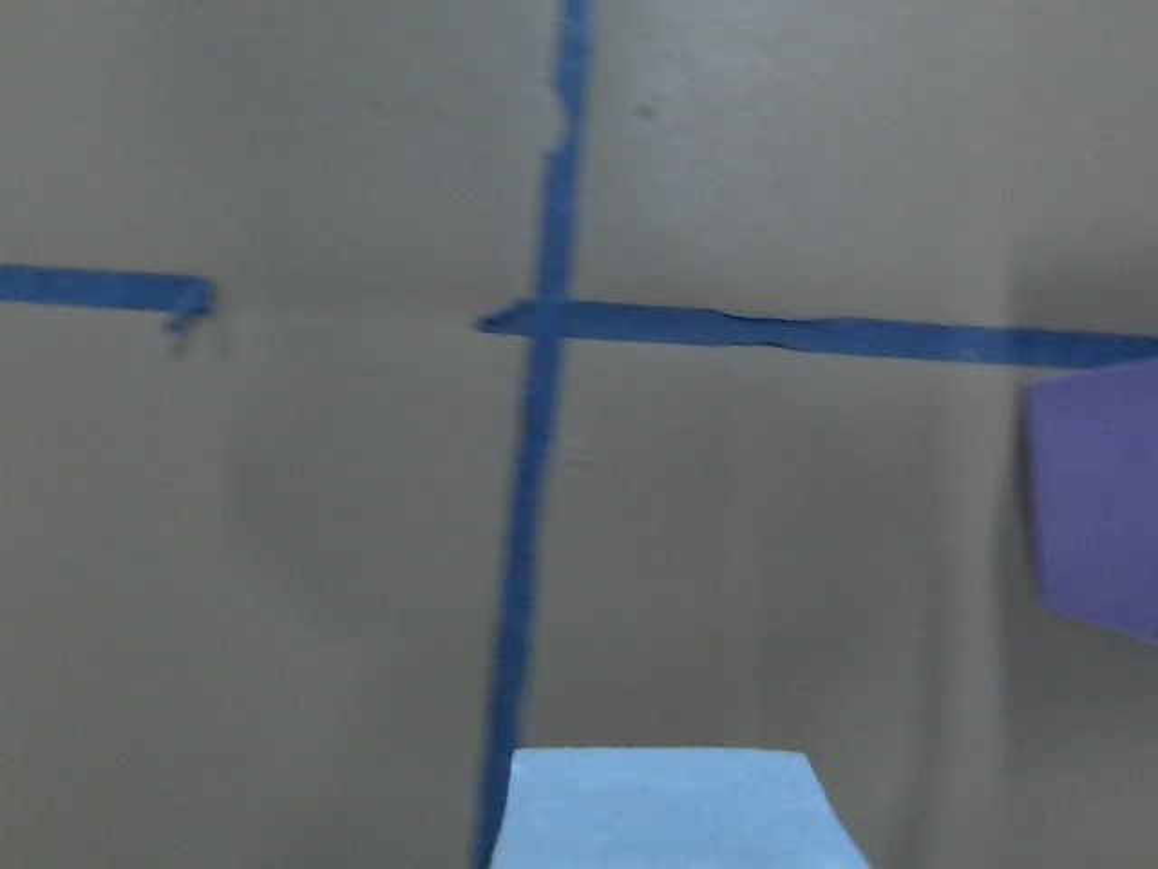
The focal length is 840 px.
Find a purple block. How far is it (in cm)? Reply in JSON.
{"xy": [1082, 533], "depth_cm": 19.8}
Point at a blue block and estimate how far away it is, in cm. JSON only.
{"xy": [585, 806], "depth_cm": 13.9}
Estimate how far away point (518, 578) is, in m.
0.221
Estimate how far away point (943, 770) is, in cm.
22.0
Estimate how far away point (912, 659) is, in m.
0.221
